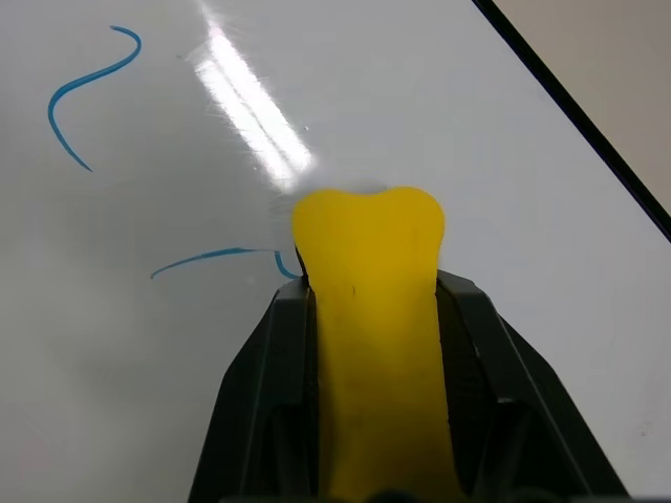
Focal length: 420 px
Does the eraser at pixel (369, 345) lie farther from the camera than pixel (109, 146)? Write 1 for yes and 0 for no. 0
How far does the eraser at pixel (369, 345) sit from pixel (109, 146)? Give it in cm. about 9 centimetres
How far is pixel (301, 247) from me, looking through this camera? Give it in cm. about 9 centimetres
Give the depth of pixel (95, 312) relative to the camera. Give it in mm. about 103 millimetres
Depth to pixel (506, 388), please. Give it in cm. about 6 centimetres
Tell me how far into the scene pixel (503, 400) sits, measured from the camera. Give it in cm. about 6 centimetres
